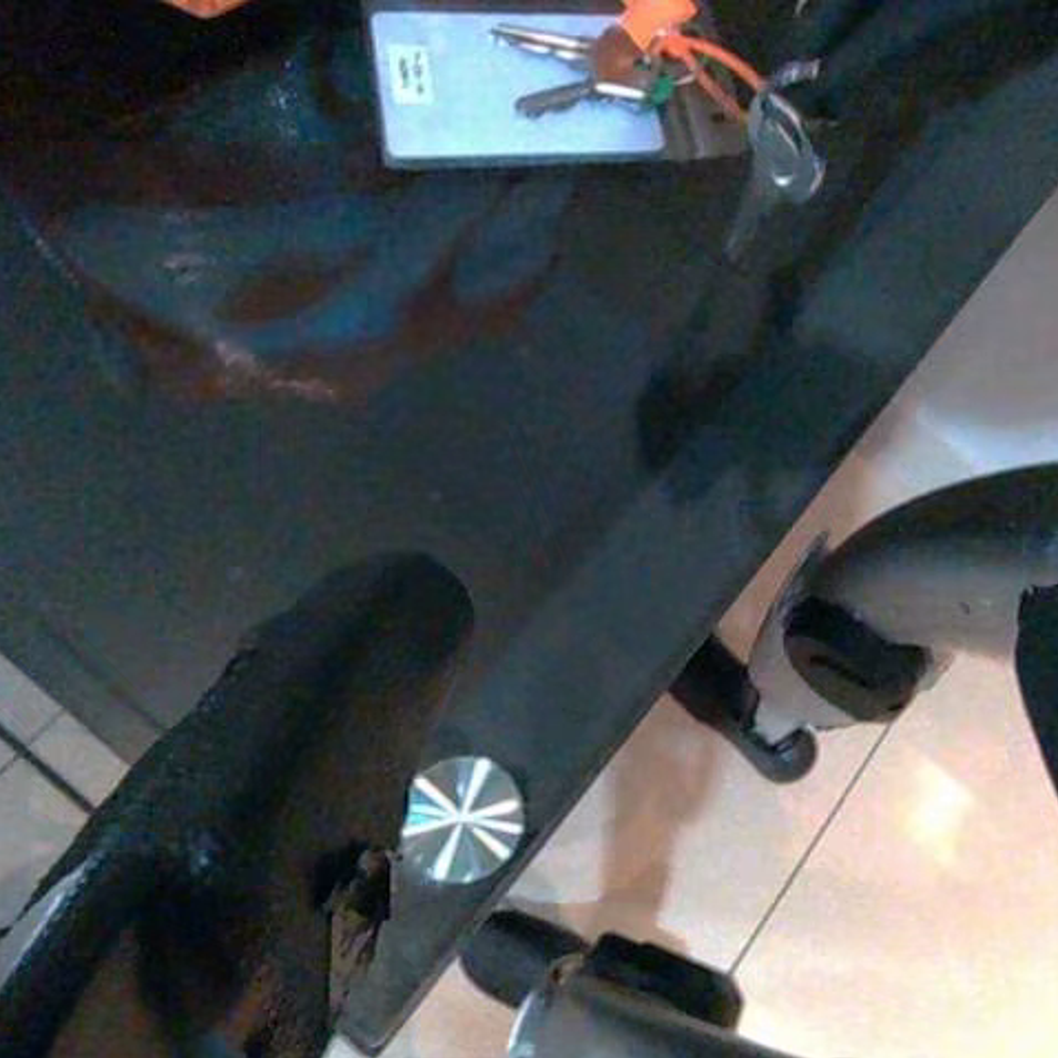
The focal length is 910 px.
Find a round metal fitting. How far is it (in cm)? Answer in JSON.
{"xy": [461, 835], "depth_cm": 21.9}
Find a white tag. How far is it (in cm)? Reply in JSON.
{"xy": [412, 83], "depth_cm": 25.9}
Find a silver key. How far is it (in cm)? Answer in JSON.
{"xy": [618, 67], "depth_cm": 27.1}
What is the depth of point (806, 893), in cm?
77.9
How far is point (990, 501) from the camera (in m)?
0.384
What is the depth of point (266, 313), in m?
0.243
